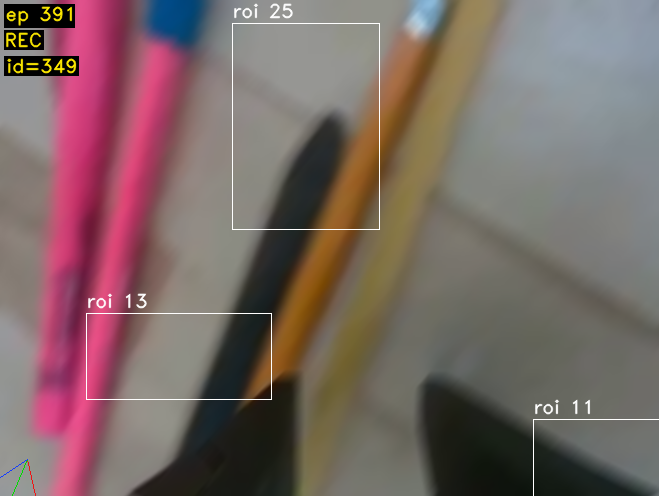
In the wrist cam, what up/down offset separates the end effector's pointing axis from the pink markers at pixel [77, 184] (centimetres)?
Up by 3.7 cm.
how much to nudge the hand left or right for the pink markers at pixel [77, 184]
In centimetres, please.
Left by 6.7 cm.
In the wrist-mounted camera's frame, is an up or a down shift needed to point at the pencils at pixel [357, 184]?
Up.
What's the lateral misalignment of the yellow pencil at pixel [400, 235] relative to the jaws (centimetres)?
Right by 0.8 cm.
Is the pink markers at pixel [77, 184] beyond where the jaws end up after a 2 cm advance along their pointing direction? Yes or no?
Yes.
